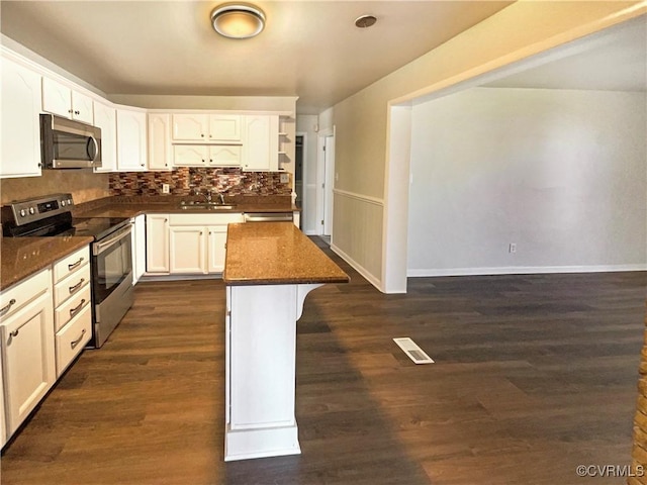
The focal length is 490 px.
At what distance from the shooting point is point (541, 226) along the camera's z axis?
6.18 m

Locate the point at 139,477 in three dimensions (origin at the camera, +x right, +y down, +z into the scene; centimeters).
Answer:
(-78, 100, 205)

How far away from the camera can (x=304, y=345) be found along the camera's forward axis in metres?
3.59

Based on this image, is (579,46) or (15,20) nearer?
(579,46)

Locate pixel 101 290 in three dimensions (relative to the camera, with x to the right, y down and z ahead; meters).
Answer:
(-1.61, 0.35, 3.52)

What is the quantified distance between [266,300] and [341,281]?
1.24ft

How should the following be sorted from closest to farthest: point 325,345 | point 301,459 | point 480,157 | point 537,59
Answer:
point 301,459 → point 537,59 → point 325,345 → point 480,157

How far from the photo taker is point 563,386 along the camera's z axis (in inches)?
118

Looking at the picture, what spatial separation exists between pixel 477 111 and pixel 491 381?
378 cm

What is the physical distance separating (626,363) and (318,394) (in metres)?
2.19

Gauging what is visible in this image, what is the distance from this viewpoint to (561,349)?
143 inches

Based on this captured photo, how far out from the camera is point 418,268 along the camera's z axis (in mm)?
5953

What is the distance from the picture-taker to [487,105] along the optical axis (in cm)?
582

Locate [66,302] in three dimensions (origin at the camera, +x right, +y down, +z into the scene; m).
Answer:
(-1.53, 0.36, 2.89)

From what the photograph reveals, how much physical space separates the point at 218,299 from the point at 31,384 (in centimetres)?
242

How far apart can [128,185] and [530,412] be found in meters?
5.01

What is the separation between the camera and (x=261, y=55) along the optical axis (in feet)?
12.9

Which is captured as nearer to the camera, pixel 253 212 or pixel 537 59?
pixel 537 59

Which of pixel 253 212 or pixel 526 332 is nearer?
pixel 526 332

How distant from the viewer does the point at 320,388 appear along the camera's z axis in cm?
290

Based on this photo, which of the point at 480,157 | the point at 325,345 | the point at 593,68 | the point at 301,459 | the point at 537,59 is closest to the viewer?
the point at 301,459

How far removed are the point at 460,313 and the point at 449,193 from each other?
192 cm

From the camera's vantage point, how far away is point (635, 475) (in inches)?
50.1
